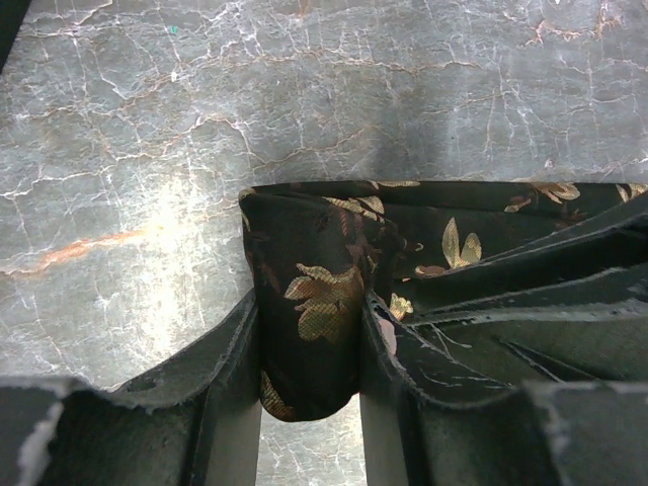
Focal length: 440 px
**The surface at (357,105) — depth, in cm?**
19.3 centimetres

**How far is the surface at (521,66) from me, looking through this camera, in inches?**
8.0 inches

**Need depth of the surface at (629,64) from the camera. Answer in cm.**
21.1 centimetres

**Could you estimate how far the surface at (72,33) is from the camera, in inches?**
6.8 inches

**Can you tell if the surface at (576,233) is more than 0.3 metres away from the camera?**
No

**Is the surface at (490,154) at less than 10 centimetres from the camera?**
No

